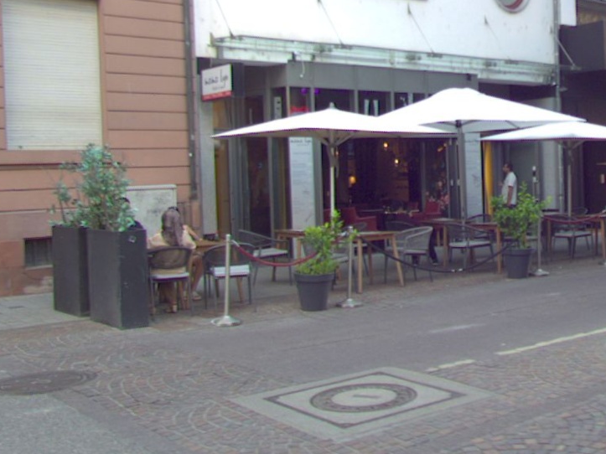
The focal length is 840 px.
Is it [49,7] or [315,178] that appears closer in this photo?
[49,7]

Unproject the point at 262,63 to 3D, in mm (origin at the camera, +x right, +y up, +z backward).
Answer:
(-637, 2679, -14386)

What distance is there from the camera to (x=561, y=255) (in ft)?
48.8

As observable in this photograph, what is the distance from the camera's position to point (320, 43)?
14.5 meters

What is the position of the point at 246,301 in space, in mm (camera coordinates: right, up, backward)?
(-651, -892, -10890)

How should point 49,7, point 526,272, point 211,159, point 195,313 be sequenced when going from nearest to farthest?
point 195,313 → point 526,272 → point 49,7 → point 211,159

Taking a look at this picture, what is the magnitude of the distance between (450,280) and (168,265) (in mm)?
4113

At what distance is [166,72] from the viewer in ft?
43.3

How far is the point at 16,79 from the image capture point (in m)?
12.4

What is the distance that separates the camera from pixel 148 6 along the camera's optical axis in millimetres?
13062

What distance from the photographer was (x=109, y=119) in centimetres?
1281

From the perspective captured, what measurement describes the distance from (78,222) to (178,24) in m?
4.07

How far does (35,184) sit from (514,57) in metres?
9.76

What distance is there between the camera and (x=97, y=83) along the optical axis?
42.4 feet

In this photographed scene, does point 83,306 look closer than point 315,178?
Yes

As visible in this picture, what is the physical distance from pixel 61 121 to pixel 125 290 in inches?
168

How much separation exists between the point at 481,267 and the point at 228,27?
18.2ft

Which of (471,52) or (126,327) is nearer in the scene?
(126,327)

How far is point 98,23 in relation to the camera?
508 inches

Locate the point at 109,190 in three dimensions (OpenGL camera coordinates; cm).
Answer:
(-198, 38, -945)

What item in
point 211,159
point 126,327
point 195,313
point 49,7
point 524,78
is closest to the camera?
point 126,327

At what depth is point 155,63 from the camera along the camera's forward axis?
516 inches

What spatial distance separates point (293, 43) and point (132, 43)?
2.74 metres
